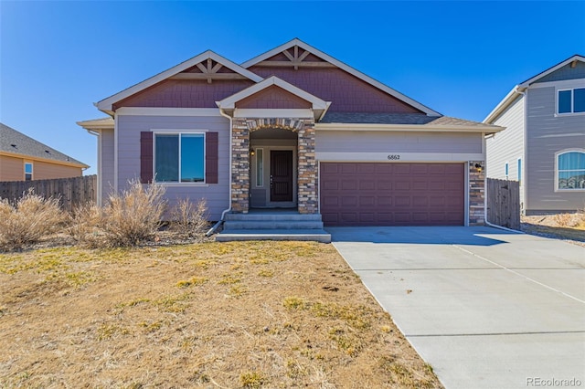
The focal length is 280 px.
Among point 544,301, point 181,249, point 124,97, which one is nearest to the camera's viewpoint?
point 544,301

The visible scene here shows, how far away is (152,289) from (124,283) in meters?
0.58

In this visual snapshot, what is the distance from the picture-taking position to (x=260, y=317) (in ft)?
9.87

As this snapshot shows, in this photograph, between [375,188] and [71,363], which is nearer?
[71,363]

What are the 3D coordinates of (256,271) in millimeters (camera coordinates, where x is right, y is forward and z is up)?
(-585, 4566, -1252)

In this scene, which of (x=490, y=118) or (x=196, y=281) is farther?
(x=490, y=118)

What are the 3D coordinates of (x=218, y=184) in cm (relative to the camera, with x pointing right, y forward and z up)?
(-236, 904, 31)

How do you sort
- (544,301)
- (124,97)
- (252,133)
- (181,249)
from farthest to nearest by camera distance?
(252,133) > (124,97) > (181,249) > (544,301)

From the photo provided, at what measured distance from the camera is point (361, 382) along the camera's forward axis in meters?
2.03

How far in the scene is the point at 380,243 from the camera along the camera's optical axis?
6777mm

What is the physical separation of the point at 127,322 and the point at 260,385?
172cm

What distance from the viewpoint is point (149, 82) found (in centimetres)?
884

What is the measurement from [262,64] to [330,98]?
3.15 meters

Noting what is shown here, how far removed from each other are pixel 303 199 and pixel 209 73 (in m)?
5.12

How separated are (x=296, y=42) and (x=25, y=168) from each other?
18057 millimetres

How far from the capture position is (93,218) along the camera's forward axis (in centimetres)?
675

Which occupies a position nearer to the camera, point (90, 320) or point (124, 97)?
point (90, 320)

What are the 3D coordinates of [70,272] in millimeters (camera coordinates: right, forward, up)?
(-3572, 4539, -1259)

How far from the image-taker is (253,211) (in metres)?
9.51

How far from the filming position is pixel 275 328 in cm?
277

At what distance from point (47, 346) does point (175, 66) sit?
8.55 metres

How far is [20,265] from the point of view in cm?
499

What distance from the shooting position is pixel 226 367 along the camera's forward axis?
2.18 m
